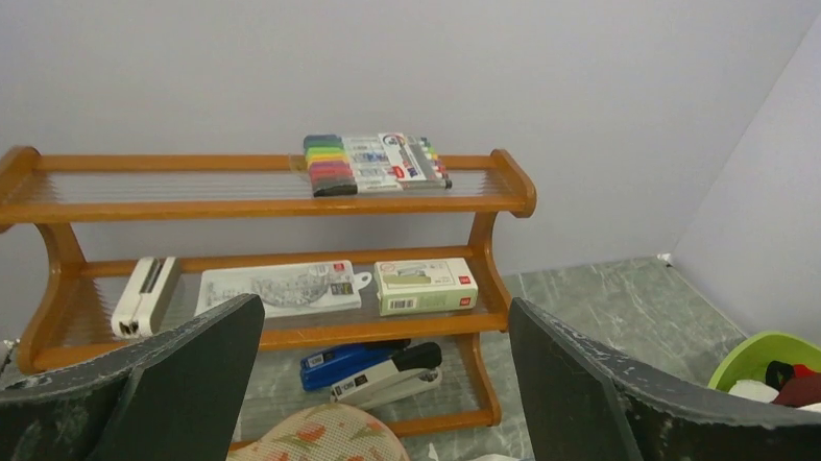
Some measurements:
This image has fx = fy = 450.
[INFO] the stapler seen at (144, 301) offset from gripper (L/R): left by 25.4 centimetres
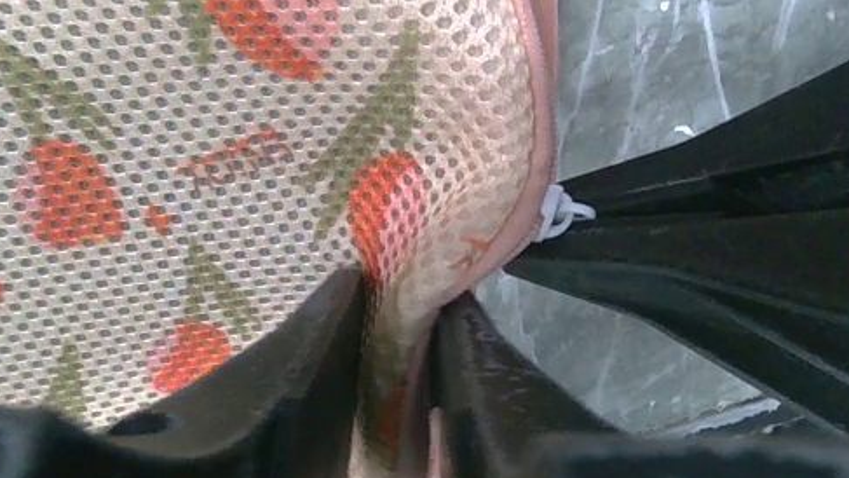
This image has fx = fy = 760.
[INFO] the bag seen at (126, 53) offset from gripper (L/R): left by 4.5 centimetres
